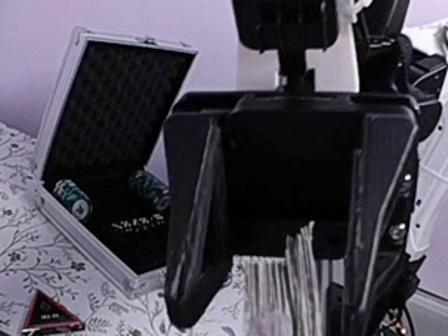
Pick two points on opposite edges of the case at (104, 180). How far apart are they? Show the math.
Actual size ≈ 27.5 cm
Opposite edges: (92, 263), (125, 36)
Apparent size = √((125 - 92)² + (263 - 36)²) = 229 px
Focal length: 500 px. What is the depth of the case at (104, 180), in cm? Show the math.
Distance from the camera = focal length · actual size / apparent size = 500 · 27.5 / 229 = 60.0 cm
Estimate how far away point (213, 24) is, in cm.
74.9
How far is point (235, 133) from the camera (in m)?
0.192
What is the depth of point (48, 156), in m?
0.606
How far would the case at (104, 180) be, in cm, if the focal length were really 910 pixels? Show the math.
Distance from the camera = focal length · actual size / apparent size = 910 · 27.5 / 229 = 109.3 cm
